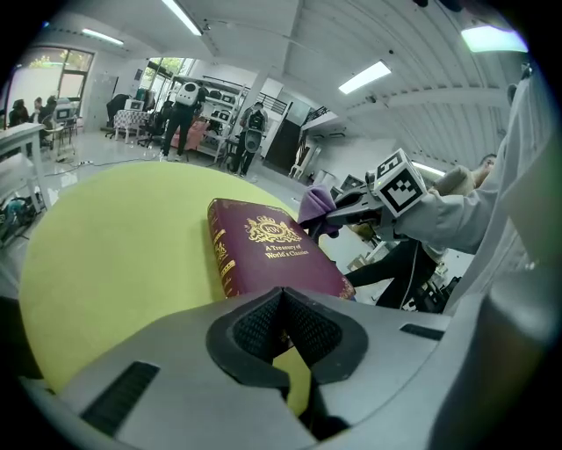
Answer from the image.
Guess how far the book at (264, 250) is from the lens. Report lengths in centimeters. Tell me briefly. The camera sees the book at (264, 250) at a depth of 17.1 centimeters.
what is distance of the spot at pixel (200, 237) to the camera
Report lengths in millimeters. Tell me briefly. The spot at pixel (200, 237) lies at roughly 193 millimeters from the camera.
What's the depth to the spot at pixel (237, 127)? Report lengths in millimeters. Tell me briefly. Along the camera's viewing axis, the spot at pixel (237, 127) is 3108 millimeters out.
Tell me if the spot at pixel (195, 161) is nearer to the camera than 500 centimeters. Yes
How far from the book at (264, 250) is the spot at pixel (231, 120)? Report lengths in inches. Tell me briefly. As the crow flies, the spot at pixel (231, 120) to the book at (264, 250) is 164.9 inches.
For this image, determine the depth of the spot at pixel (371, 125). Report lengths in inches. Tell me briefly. The range from the camera to the spot at pixel (371, 125) is 112.7 inches.
